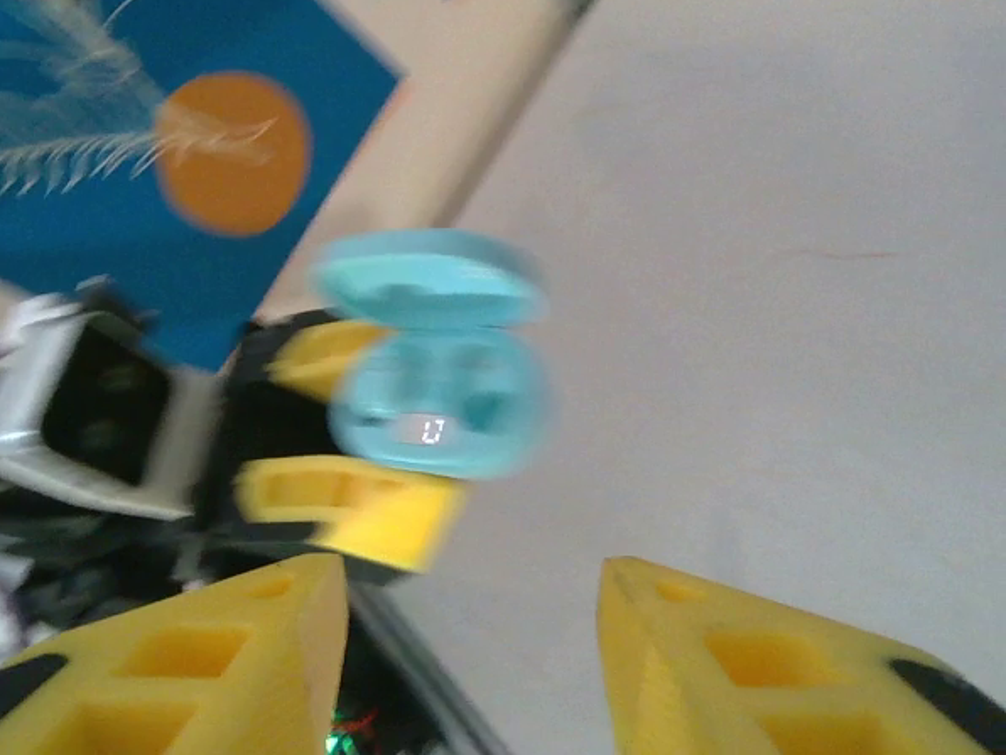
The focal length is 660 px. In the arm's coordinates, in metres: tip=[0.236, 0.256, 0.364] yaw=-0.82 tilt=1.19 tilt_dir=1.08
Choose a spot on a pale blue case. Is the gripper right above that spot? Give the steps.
Pale blue case: at (444, 399)
Where the gripper would land: (933, 747)
Gap right in the image ~ -0.035 m
Gap up in the image ~ 0.060 m
Image right, in the arm's axes = (cos(yaw), sin(yaw)) = (cos(-0.82), sin(-0.82)) = (0.682, -0.731)
Image up, in the arm's axes = (-sin(yaw), cos(yaw)) = (0.731, 0.682)
Move = gap right * image right + gap up * image up = -0.035 * (0.682, -0.731) + 0.060 * (0.731, 0.682) = (0.020, 0.067) m
New position = tip + move = (0.236, 0.256) + (0.020, 0.067) = (0.256, 0.323) m
Length of the move = sqrt(0.020**2 + 0.067**2) = 0.070 m
Lined up (within 0.02 m)? 0.070 >= 0.02, so no
